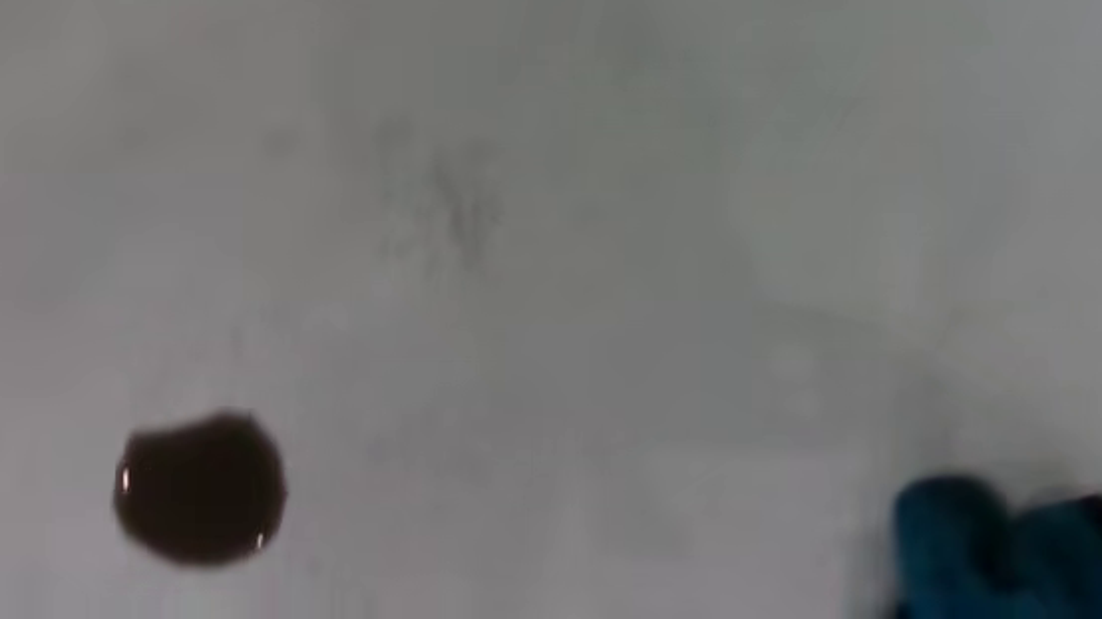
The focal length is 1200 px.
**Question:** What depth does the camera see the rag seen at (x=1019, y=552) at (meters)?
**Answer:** 0.267

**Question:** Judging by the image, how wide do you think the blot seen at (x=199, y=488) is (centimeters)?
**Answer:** 4.5

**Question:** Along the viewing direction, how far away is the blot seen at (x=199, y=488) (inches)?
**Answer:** 12.3

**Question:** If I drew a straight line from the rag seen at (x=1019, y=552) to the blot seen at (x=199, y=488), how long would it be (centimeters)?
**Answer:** 20.1

